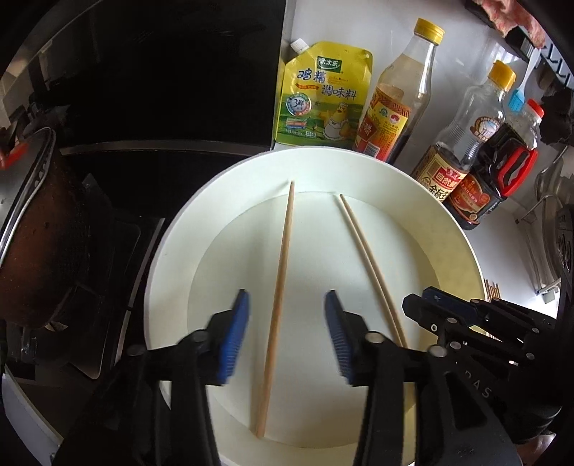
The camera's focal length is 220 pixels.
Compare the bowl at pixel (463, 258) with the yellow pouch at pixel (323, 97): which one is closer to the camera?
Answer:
the bowl
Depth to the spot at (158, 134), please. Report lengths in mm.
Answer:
286 mm
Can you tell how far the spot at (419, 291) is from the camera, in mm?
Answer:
202 mm
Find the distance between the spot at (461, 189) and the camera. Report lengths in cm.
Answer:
25.8 cm
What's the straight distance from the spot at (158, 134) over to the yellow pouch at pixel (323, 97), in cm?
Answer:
26.7 cm
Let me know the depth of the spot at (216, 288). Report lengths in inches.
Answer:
7.1 in
